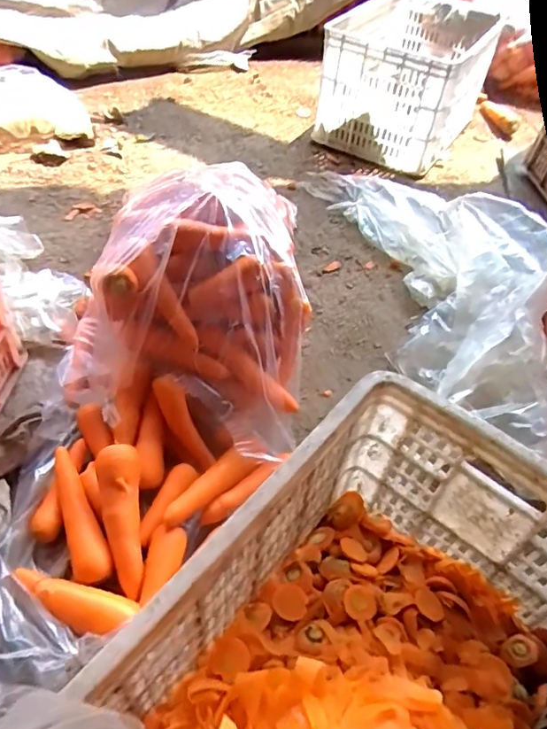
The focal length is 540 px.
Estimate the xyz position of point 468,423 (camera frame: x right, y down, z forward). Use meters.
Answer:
(0.198, 0.060, 0.552)

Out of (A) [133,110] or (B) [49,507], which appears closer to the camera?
(B) [49,507]

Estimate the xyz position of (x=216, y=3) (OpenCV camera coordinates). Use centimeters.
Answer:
(-17.3, -108.9, 163.0)

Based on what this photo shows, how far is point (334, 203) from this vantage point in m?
1.237

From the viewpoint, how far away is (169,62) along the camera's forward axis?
1.639 meters

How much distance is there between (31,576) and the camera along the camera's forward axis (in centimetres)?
65.5

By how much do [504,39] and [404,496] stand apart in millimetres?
1597

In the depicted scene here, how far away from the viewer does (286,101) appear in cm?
159.7

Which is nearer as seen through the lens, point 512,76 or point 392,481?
point 392,481

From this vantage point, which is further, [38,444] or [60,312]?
[60,312]

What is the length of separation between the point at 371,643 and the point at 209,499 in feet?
0.858

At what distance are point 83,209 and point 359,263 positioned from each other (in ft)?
2.020

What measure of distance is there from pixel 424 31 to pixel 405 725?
63.89 inches

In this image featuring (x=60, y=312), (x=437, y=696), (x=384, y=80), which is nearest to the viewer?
(x=437, y=696)

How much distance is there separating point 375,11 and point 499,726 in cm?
154.7

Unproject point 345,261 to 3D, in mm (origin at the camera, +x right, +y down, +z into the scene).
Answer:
(152, -216, 1142)

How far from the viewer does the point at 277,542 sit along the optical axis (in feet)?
1.876

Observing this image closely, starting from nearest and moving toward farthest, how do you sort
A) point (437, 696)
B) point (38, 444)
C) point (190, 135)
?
point (437, 696) → point (38, 444) → point (190, 135)

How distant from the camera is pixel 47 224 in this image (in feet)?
3.836

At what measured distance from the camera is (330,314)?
40.56 inches

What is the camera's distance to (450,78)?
1207mm

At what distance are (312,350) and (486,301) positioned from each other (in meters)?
0.309

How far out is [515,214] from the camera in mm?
980
